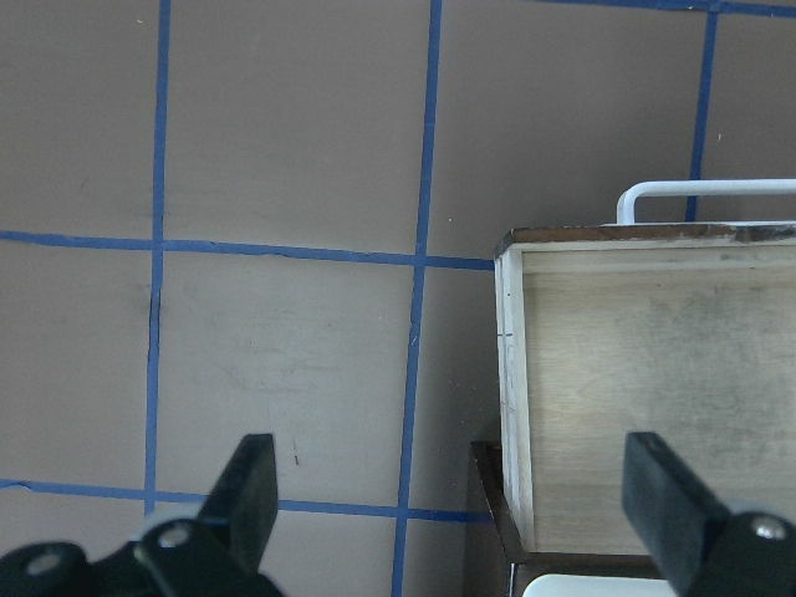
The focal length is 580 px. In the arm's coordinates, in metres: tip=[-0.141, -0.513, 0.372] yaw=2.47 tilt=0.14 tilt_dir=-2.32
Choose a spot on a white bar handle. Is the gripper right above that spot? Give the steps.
White bar handle: pixel (766, 185)
Where the gripper would land: (426, 311)
Offset right in the picture ≈ 0.229 m
Offset up in the picture ≈ 0.094 m
Picture right, in the arm's axes = (cos(yaw), sin(yaw)) = (cos(2.47), sin(2.47)) = (-0.783, 0.622)
Picture up, in the arm's axes = (-sin(yaw), cos(yaw)) = (-0.622, -0.783)
Move = offset right × picture right + offset up × picture up = 0.229 × (-0.783, 0.622) + 0.094 × (-0.622, -0.783) = (-0.238, 0.069) m
New position = tip + move = (-0.141, -0.513) + (-0.238, 0.069) = (-0.379, -0.444) m
Length of the move = √((-0.238)² + 0.069²) = 0.248 m
Lined up (within 0.02 m)? 0.248 ≥ 0.02, so no
